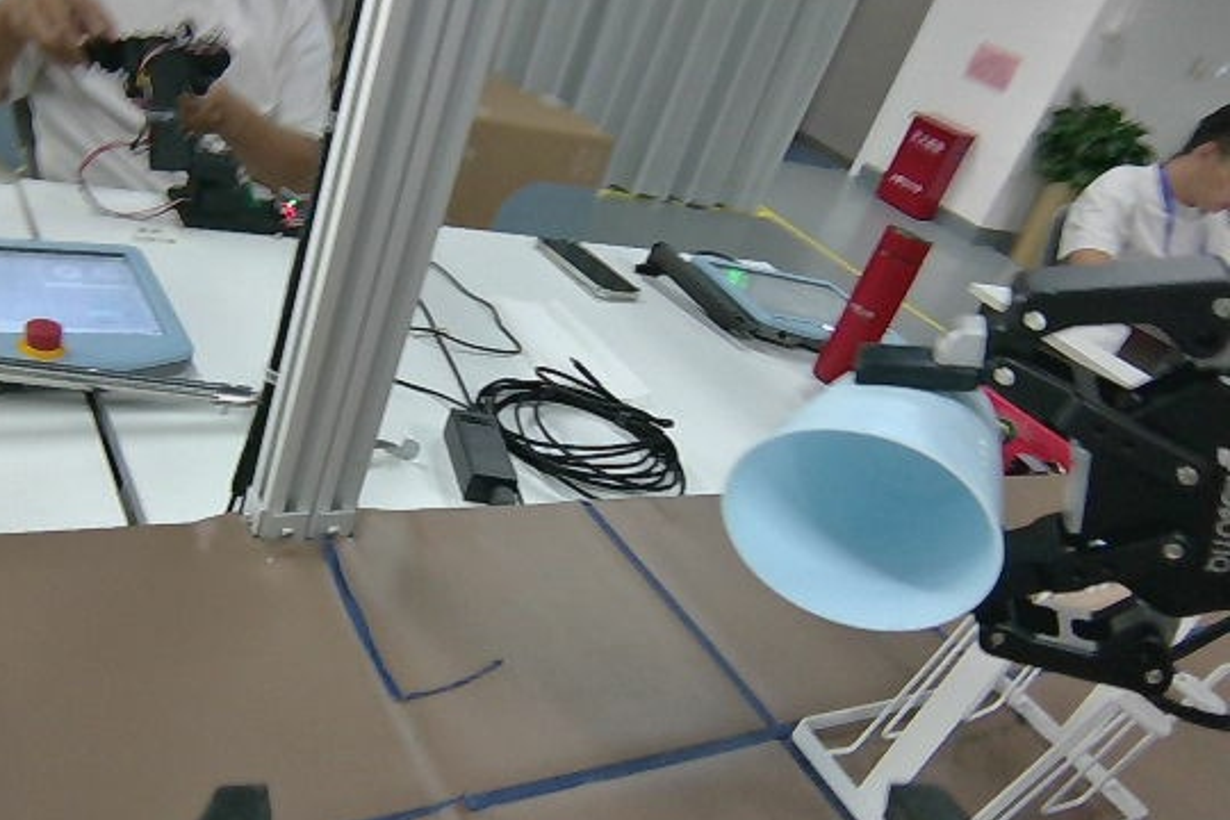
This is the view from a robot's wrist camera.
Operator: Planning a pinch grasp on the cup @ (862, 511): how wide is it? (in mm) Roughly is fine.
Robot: 93 mm
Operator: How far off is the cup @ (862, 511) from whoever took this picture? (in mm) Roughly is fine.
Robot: 393 mm
